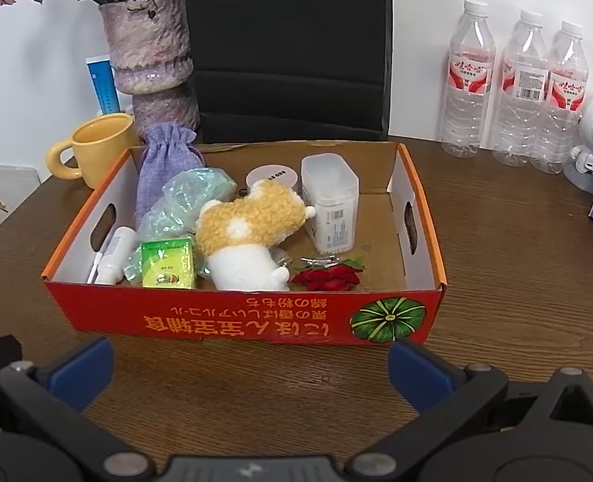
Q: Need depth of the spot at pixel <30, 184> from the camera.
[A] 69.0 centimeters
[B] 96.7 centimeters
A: B
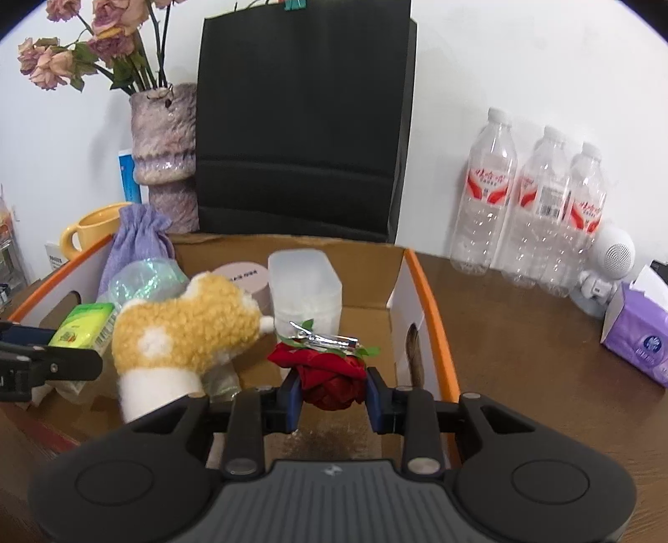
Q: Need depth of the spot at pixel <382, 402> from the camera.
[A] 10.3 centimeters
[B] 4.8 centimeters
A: A
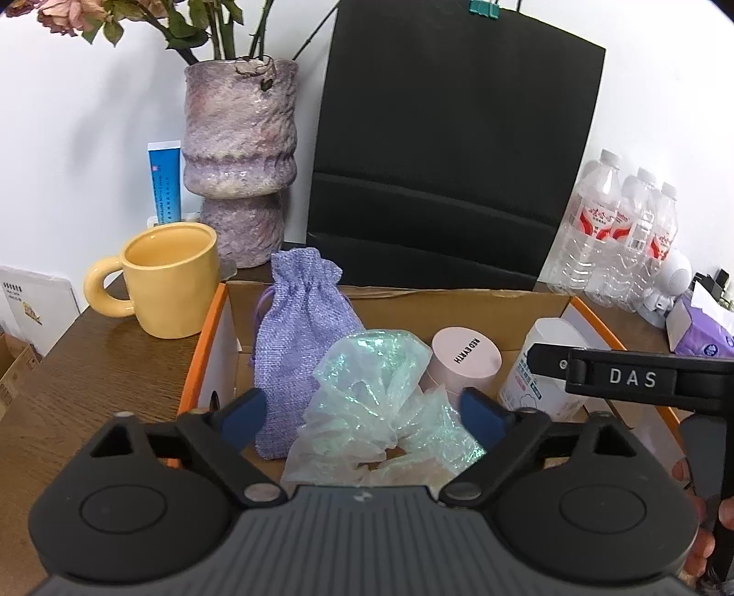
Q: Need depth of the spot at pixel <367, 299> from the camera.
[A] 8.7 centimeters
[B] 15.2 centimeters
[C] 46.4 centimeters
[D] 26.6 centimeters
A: D
